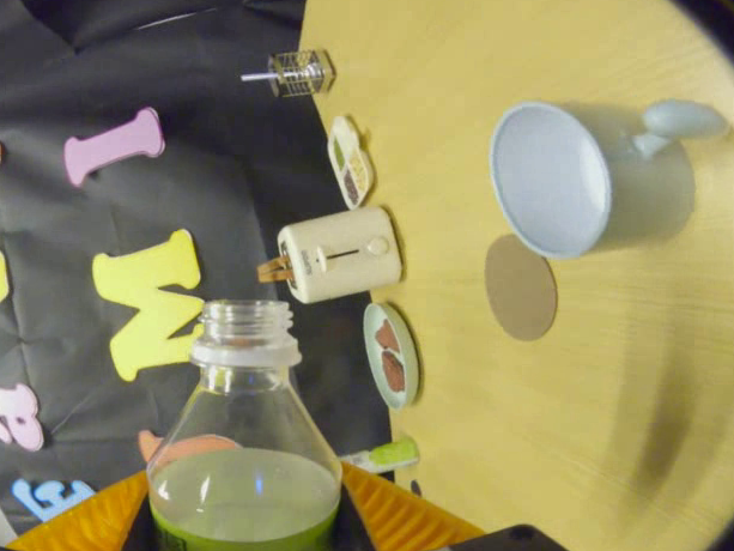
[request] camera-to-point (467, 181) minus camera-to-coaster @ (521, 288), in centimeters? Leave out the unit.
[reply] 6.0
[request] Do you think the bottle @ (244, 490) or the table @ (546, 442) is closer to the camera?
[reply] bottle
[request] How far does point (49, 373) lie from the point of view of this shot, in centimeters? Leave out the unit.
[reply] 71.9
